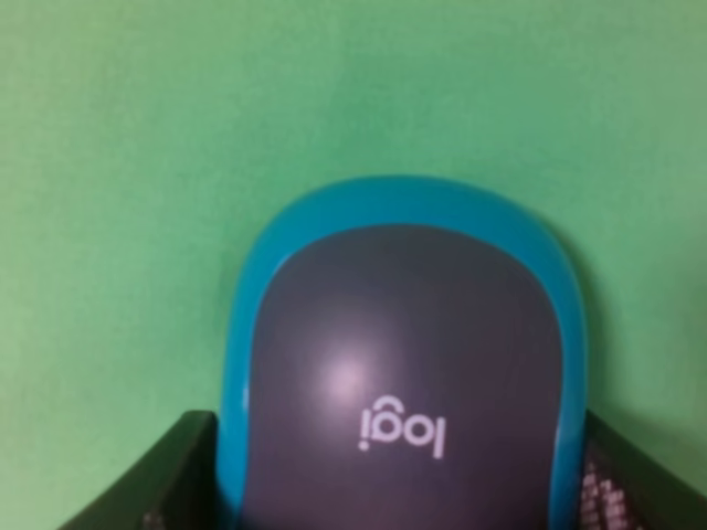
(1) I'm wondering how far point <179, 101> is from point <641, 162>. Measure in cm. Tell me briefly.
Solution: approx 8.8 cm
(2) Report the point-to-point distance between point <315, 414> and point <527, 509>. Measure in cm. Answer in a sentence.
Solution: They're about 3.3 cm apart.
(3) For this image, determine the depth of point <315, 414>. Measure in cm. Answer in a sentence.
Solution: The camera is 9.4 cm from point <315, 414>.
(4) At what distance from the camera does point <179, 101> appear? Measure in cm. Tell me briefly.
Solution: 12.8 cm, roughly.
(5) Need depth of point <84, 50> from the camera. Measure in cm. Answer in a sentence.
Solution: It's 12.7 cm away.
(6) ok so point <641, 162> and point <527, 509>, which one is further away from the camera in this shot
Answer in a sentence.
Solution: Point <641, 162> is the more distant one.
